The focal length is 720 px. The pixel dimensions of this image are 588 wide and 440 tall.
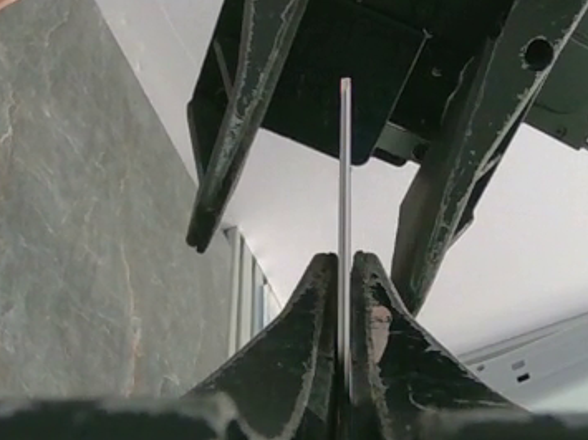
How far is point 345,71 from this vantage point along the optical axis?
21.8 centimetres

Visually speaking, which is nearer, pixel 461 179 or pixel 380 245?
pixel 461 179

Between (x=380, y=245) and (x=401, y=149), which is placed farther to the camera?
(x=380, y=245)

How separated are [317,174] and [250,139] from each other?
55.2 cm

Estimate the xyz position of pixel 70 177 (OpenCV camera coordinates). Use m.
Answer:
(-0.130, -0.025, 0.432)

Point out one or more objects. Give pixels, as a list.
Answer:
- thin flat card (345, 159)

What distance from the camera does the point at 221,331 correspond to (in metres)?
0.597

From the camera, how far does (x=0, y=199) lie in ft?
1.163

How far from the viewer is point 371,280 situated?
0.403 feet

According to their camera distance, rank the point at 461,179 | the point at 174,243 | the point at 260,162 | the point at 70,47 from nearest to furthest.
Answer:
the point at 461,179 < the point at 70,47 < the point at 174,243 < the point at 260,162

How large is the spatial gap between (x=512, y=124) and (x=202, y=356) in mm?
398

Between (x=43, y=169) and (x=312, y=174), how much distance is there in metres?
0.351

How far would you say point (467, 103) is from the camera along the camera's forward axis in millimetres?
180

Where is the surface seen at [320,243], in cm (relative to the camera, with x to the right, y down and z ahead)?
(3.0, 2.5, 77.3)

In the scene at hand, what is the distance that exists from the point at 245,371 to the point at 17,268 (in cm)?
29.0

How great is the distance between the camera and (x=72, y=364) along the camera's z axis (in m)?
0.366

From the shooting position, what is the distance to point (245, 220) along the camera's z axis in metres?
0.752

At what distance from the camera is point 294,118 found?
0.755 ft
